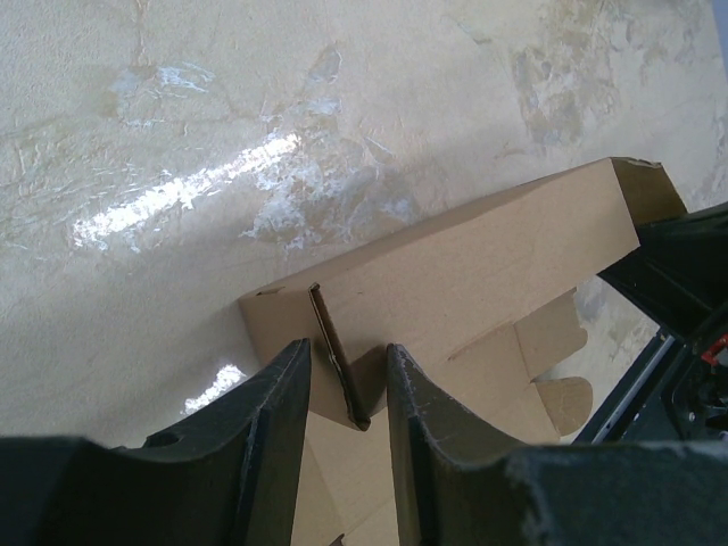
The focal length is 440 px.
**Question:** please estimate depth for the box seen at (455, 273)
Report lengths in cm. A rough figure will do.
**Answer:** 17 cm

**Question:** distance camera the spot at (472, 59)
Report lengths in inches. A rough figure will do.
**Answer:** 12 in

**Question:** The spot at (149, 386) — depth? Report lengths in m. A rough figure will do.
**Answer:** 0.19 m

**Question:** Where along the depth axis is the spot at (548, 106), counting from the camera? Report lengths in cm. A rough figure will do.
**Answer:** 35 cm

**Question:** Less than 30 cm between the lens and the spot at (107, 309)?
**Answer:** Yes

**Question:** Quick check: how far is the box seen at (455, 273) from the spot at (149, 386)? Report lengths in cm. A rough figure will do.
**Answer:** 14 cm

